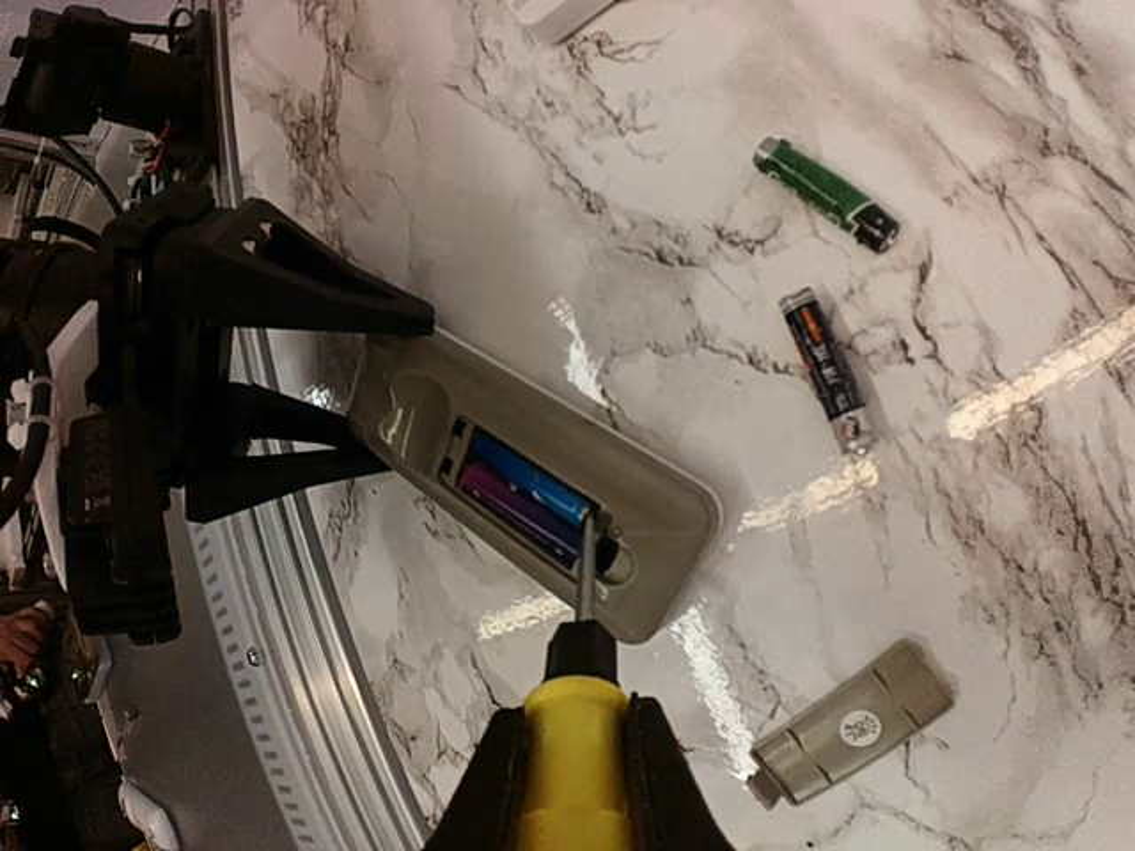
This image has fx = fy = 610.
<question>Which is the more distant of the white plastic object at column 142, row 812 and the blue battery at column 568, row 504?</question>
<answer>white plastic object</answer>
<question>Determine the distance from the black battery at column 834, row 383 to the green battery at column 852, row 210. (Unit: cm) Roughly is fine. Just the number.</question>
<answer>4</answer>
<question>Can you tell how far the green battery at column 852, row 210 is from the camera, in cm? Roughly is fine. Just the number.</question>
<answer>14</answer>
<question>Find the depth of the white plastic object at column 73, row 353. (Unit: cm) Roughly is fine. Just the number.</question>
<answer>14</answer>
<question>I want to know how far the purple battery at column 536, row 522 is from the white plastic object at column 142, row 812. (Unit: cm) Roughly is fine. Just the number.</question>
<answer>60</answer>
